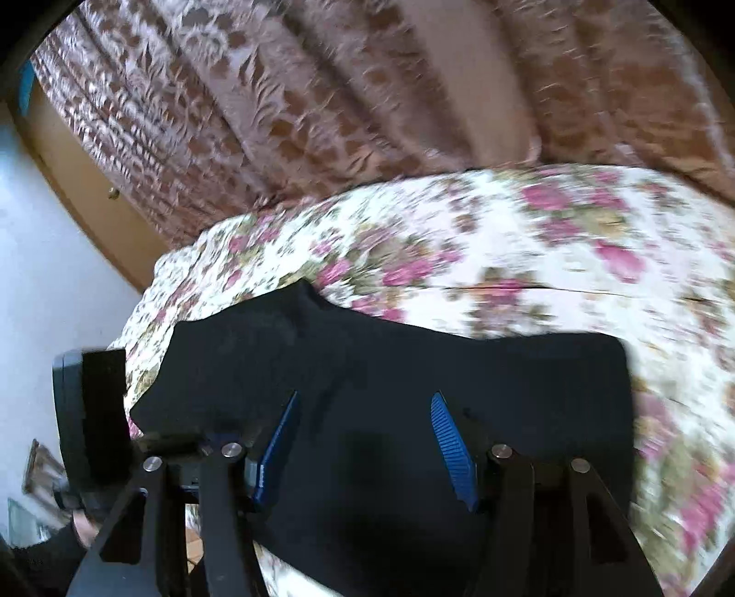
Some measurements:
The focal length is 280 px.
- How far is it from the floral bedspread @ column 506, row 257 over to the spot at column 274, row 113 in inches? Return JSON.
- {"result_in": 17.8}
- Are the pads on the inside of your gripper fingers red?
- No, they are blue.
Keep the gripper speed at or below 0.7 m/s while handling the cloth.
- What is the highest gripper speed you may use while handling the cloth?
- The highest gripper speed allowed is 0.7 m/s.
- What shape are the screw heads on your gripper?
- Round.
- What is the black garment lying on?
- The black garment is lying on a flower-patterned cover.
